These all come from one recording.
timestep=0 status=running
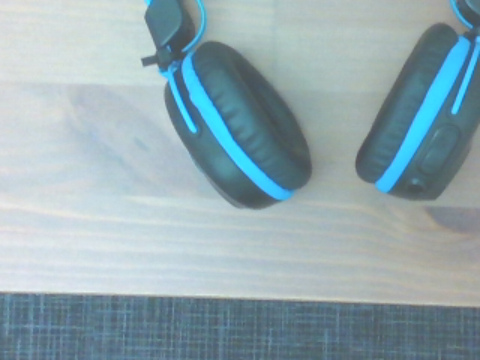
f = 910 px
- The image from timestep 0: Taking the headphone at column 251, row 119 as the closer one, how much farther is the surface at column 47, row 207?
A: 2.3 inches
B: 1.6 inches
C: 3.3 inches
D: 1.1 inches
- A
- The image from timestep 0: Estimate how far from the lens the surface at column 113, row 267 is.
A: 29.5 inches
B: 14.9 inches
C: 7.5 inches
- B
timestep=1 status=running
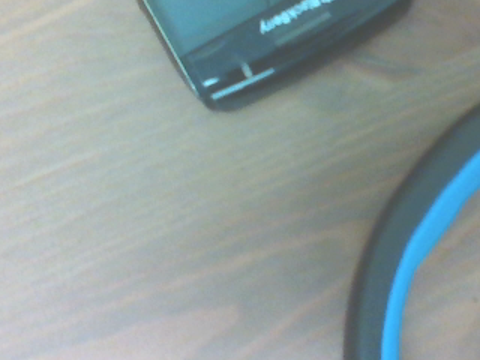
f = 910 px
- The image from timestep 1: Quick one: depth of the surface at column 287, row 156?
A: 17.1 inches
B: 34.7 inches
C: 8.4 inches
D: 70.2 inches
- C
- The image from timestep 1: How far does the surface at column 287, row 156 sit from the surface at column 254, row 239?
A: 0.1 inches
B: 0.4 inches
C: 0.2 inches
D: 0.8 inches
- D
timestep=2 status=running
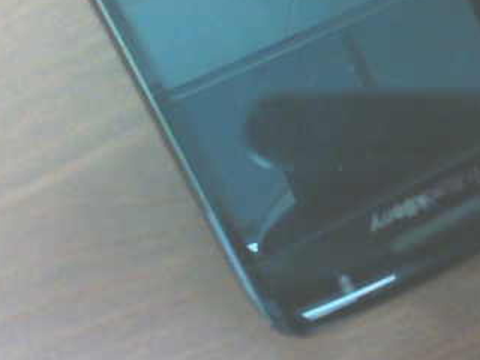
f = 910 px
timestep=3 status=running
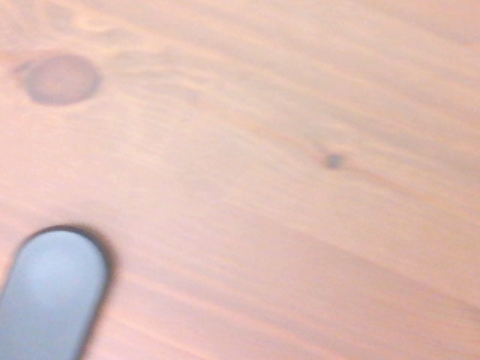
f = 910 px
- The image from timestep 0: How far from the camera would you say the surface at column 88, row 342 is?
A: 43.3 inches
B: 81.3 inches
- A
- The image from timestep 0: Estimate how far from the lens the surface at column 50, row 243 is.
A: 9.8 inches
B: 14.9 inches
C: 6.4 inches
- B
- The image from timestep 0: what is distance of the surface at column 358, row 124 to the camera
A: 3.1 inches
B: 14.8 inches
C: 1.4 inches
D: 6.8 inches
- B
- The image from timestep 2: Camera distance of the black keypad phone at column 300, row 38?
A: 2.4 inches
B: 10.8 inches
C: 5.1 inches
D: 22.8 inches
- C
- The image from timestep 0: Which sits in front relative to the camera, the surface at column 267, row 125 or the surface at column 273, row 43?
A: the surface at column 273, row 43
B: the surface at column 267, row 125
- B
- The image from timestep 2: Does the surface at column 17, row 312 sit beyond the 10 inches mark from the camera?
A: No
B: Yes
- A
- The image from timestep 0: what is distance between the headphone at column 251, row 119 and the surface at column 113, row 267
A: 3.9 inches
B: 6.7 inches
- A
